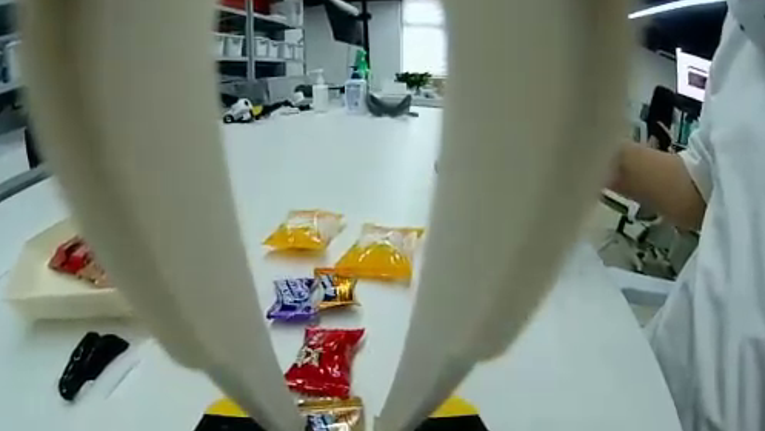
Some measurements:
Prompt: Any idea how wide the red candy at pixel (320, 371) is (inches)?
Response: 0.9

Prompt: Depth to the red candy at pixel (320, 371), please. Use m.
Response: 0.133

